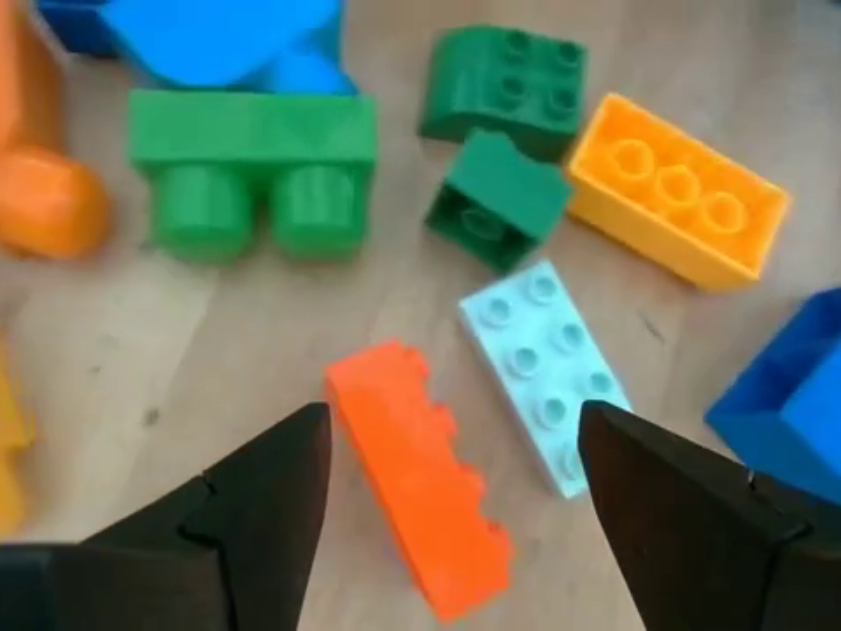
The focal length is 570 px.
Question: With y growing downward, would a filter keeping objects whose y is smaller than the y of the orange brick at (416, 474) keep the pale mint brick at (552, 370)?
Answer: Yes.

Question: Suppose the picture is mirrored top-to-bottom. Is the pale mint brick at (552, 370) then to the right or left of the orange brick at (416, 474)?
Answer: Right.

Question: Going straight to the orange brick at (416, 474) from the pale mint brick at (552, 370), does the wrist move toward the image's right or left side?
Answer: Left.

